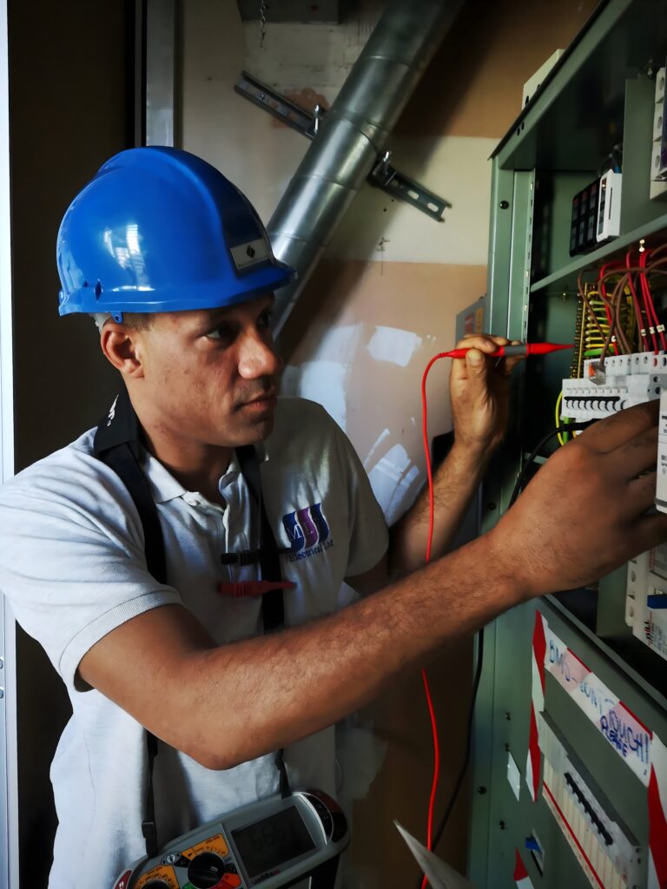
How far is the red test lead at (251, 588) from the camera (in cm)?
98.4
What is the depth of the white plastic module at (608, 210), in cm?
94.8
